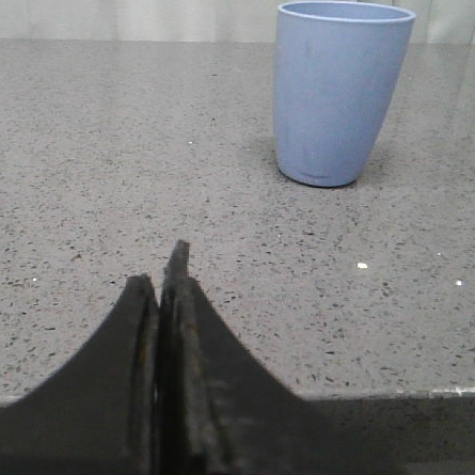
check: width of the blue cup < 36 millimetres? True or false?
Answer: False.
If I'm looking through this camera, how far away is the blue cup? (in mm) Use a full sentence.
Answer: The blue cup is at a depth of 286 millimetres.
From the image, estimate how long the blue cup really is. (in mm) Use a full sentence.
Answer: End to end, the blue cup spans about 120 millimetres.
